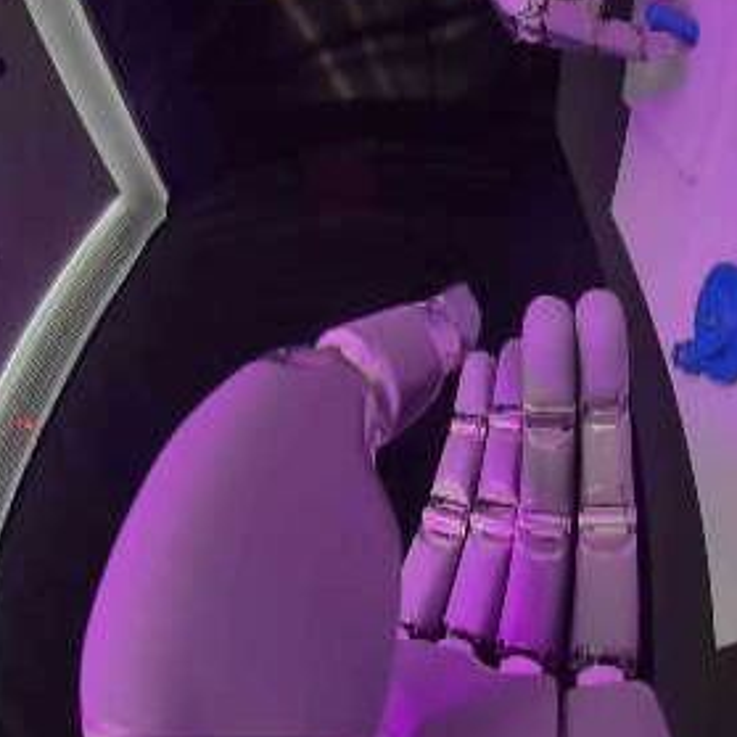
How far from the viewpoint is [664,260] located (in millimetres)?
250

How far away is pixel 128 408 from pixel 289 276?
1.479 ft

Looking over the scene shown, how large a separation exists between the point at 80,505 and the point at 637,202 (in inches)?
40.77

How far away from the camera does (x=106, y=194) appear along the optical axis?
1291mm

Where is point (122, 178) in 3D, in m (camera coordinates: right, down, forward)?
(-1.112, -0.734, 1.353)

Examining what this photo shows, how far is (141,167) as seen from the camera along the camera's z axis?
1.433 meters

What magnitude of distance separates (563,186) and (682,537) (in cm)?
58.8

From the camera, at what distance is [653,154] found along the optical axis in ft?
0.822

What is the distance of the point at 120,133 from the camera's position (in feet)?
4.592

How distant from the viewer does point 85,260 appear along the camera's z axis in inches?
45.19

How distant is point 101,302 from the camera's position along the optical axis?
45.43 inches

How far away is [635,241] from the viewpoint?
0.312 metres

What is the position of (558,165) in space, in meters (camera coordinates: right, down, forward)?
(0.395, -0.354, 0.658)

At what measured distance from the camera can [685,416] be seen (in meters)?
0.210

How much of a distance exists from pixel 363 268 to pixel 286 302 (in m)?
0.160

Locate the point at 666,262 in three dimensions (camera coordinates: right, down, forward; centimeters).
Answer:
(25.6, -8.2, 24.4)
